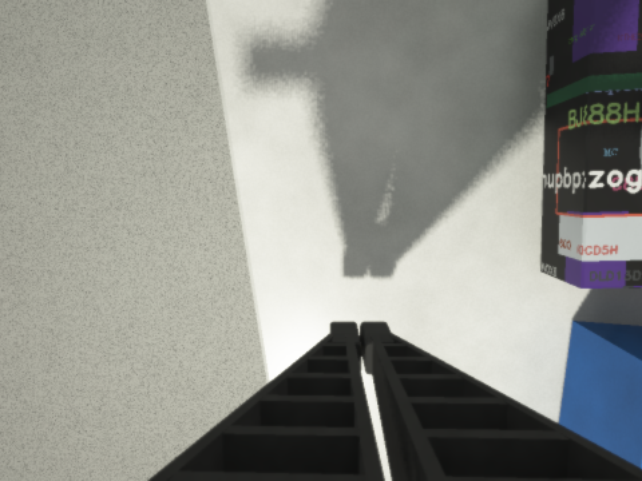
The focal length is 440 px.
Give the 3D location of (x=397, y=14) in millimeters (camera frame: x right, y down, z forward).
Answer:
(32, -93, 181)

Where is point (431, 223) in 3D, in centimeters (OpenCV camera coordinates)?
(4.8, -0.7, 19.0)

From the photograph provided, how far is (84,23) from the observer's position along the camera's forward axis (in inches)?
34.94

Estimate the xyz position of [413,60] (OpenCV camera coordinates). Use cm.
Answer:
(3.9, -7.4, 18.3)

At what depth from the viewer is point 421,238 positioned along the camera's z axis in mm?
191

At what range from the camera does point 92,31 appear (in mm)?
889

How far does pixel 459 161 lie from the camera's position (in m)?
0.187

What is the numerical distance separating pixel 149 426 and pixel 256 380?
0.902 ft

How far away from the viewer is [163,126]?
2.968ft

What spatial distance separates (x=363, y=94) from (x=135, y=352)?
3.099ft

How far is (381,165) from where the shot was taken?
7.42 inches

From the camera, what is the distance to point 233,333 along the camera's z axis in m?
0.951

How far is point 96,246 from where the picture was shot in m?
0.943

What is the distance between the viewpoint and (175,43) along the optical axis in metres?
0.884

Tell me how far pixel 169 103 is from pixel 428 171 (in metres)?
0.835
